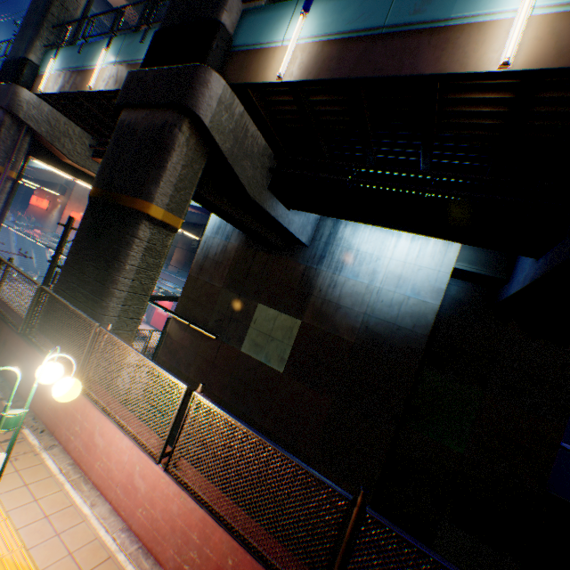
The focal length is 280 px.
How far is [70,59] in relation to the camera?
1396 cm

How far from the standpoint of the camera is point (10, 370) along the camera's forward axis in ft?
21.0

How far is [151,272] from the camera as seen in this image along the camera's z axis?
8.98 metres

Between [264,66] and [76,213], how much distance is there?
50102 mm

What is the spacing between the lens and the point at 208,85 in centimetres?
810

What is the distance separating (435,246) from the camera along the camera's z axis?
13.4m

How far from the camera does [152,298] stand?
1970 cm

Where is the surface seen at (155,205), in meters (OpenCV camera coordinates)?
(-3.77, -2.32, 8.28)

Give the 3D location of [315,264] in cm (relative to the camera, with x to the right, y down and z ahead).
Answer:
(171, -117, 1588)

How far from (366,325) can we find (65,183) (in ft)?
168

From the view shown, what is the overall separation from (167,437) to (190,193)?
735 cm

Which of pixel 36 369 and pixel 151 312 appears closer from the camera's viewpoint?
pixel 36 369

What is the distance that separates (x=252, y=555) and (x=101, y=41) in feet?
61.6

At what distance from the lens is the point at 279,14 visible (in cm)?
819

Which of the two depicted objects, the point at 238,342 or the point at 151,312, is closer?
the point at 238,342

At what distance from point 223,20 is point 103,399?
1056 cm

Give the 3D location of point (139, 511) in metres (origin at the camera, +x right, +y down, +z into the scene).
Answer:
(-2.10, 3.27, 4.11)

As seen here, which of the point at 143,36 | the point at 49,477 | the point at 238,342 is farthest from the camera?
the point at 238,342

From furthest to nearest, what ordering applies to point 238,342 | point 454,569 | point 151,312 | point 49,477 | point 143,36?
point 151,312 → point 238,342 → point 143,36 → point 49,477 → point 454,569

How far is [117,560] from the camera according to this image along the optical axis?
3693 millimetres

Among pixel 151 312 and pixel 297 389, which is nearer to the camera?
pixel 297 389

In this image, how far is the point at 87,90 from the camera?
41.3ft

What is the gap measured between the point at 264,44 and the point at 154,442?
10263 mm
